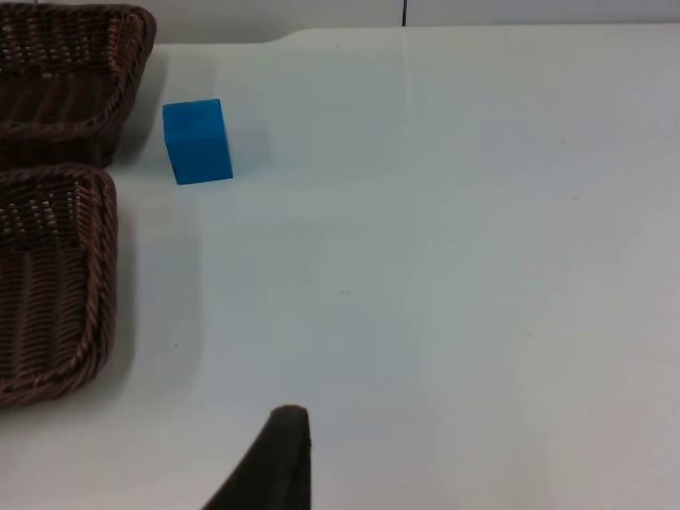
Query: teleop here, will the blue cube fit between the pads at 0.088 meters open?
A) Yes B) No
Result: A
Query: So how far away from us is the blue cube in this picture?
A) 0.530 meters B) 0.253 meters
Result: A
